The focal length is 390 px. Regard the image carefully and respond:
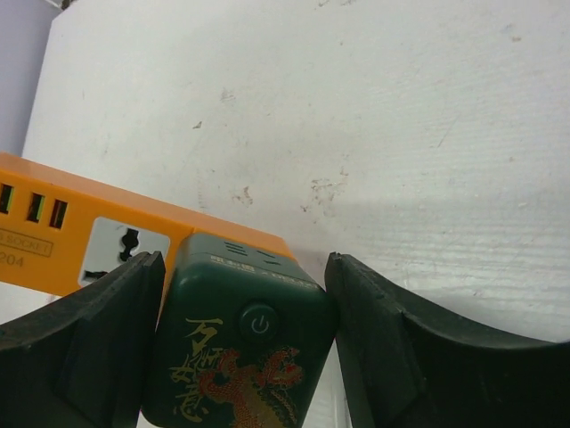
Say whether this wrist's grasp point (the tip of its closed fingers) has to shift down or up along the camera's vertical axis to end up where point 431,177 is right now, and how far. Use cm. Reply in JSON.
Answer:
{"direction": "up", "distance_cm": 3.7}

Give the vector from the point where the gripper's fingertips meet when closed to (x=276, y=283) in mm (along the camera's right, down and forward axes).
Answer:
(13, 4, -26)

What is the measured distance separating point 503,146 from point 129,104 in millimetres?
375

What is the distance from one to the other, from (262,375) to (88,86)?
51.5cm

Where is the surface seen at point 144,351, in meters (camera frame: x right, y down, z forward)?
(-0.044, 0.043, 0.117)

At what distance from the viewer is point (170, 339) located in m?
0.114

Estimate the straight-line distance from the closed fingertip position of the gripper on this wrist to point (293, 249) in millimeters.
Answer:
109

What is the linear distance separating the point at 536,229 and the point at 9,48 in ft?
2.578

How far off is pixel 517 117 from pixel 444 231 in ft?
0.211

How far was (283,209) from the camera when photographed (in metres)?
0.266

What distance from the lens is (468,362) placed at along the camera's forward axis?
56 mm

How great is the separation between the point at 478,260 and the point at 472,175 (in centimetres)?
4.3

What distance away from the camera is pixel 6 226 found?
0.497 feet

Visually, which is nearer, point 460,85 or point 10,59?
point 460,85

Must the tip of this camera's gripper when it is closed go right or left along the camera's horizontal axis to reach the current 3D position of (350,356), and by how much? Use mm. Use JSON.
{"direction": "right", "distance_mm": 36}

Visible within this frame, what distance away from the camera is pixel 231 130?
31.5 centimetres

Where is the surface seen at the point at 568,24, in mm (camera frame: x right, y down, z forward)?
(132, -89, 192)

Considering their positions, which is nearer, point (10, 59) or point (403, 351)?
point (403, 351)

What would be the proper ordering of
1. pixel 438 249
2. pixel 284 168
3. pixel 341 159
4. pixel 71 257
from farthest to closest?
pixel 284 168 > pixel 341 159 > pixel 438 249 > pixel 71 257

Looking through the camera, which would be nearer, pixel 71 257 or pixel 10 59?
pixel 71 257

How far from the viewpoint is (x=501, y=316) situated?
0.596 feet

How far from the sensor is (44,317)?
3.10 inches

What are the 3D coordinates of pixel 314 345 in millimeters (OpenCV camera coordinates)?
(9, 41, 122)

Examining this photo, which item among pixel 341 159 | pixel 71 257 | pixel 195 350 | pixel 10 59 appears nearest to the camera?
pixel 195 350

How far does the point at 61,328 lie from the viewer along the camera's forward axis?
0.071m

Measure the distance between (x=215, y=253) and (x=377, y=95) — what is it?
16.0cm

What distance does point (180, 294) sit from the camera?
114 millimetres
